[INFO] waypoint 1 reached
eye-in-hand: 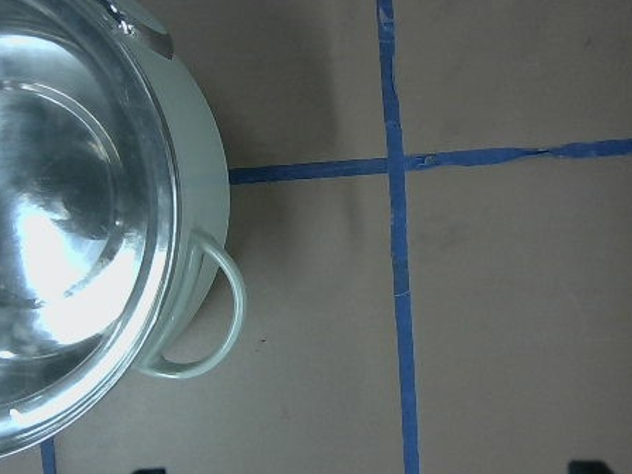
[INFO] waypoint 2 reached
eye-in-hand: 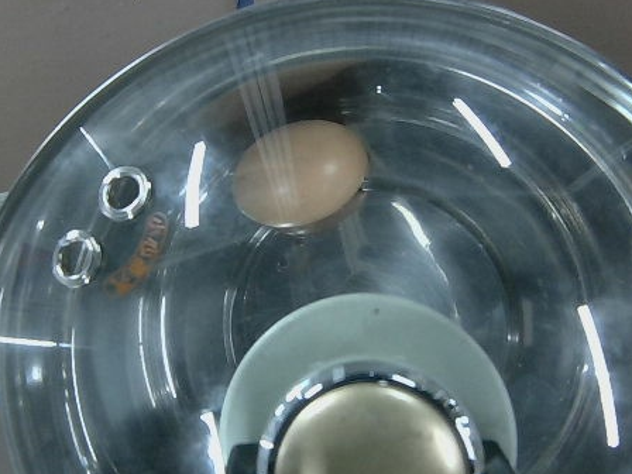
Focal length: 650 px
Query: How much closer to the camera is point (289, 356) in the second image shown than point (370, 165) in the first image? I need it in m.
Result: 0.24
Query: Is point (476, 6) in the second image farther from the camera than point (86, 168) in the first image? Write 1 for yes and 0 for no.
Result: 0
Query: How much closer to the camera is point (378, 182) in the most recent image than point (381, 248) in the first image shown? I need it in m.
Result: 0.14
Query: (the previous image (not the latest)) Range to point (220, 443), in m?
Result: 0.43
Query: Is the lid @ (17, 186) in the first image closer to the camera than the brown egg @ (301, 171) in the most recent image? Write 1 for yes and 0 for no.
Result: 0
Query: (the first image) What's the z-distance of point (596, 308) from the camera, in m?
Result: 0.41
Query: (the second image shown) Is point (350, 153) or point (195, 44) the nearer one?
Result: point (195, 44)
